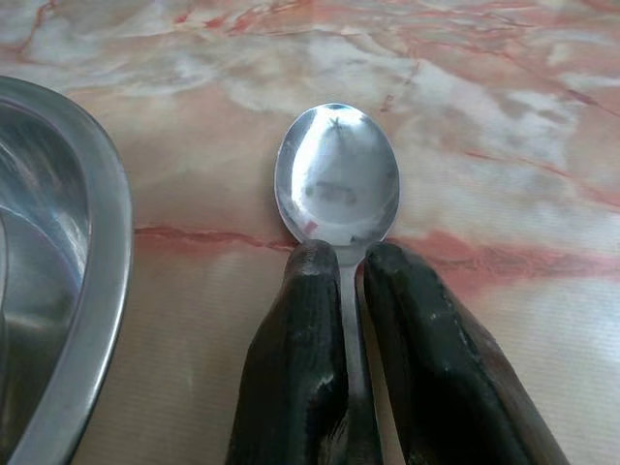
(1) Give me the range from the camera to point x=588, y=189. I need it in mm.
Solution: 123
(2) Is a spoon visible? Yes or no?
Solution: yes
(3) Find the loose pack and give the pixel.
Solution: not in this picture
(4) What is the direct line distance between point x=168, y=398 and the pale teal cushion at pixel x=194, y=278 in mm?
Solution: can't see any pale teal cushion
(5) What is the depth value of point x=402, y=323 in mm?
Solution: 70
